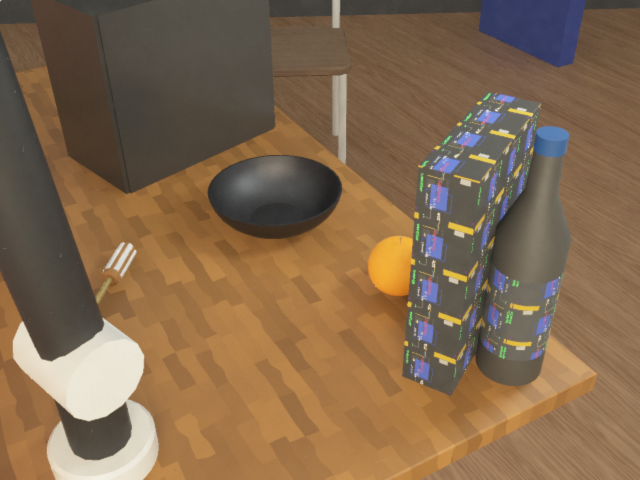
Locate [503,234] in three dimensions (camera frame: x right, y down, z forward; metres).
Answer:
(0.186, -0.006, 0.744)

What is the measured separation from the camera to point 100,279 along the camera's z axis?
1000mm

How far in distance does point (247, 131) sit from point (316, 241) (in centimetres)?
33.7

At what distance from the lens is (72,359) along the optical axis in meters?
0.624

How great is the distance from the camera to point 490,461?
1.728 metres

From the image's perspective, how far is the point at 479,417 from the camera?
2.616 feet

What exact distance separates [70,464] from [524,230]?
0.499 meters

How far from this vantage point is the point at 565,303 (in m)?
2.185

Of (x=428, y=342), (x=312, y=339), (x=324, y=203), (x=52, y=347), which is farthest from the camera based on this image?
(x=324, y=203)

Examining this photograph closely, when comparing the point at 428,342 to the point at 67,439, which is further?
the point at 428,342

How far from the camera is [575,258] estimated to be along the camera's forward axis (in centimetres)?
236.4

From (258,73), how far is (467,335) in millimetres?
668

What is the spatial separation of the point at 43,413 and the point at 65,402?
0.209 meters

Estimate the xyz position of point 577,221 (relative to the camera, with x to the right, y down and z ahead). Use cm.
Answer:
(89.1, -6.4, 253.4)

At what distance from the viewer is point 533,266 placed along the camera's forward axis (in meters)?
0.733

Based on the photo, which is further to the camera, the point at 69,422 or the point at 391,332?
the point at 391,332

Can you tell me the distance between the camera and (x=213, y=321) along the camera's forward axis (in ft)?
3.044
